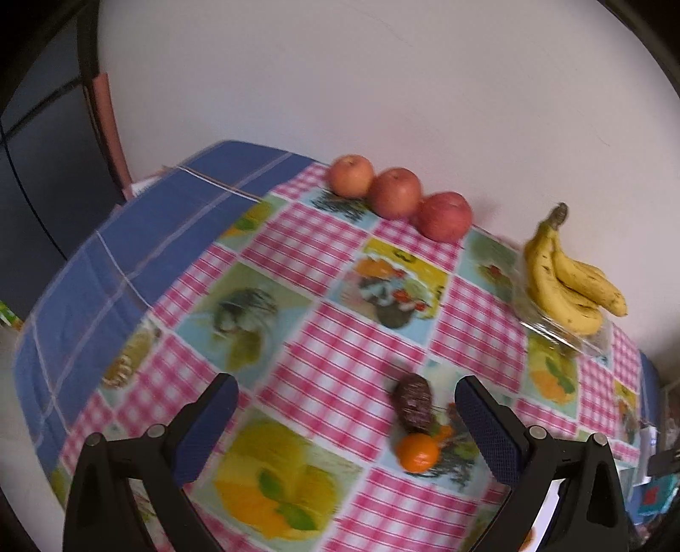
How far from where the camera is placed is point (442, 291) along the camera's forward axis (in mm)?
298

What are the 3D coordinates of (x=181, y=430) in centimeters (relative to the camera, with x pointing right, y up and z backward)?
(-5.2, -4.2, -6.3)

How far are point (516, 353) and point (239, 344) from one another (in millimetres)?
311

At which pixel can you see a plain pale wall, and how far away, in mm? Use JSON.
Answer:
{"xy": [382, 85], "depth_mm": 295}

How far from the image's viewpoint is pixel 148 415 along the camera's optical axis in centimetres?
18.8

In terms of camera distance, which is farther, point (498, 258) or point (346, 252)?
point (498, 258)

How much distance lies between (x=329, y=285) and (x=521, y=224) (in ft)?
1.076

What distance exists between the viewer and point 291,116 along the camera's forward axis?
0.402 metres

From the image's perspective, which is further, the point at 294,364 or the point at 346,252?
the point at 346,252

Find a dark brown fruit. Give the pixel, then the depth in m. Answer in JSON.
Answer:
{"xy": [412, 401], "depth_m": 0.202}

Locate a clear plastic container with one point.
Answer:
[557, 331]

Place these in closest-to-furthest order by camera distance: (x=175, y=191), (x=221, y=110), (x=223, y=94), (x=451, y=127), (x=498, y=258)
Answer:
(x=451, y=127), (x=498, y=258), (x=175, y=191), (x=223, y=94), (x=221, y=110)

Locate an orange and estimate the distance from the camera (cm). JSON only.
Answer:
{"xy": [419, 452], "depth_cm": 17.7}

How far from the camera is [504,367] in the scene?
0.247 metres

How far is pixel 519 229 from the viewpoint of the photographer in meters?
0.350

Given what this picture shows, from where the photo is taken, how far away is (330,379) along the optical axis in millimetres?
235

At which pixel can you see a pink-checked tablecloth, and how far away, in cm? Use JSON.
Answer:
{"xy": [340, 339], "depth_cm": 25.7}

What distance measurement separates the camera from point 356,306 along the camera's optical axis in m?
0.277

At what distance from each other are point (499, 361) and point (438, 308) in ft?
0.316

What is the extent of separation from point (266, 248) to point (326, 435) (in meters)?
0.225

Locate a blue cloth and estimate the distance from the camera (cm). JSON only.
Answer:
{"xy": [140, 237], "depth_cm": 31.0}

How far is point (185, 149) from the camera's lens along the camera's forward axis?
1.930 ft

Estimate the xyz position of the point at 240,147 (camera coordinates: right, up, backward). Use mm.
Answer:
(-228, 333, -472)
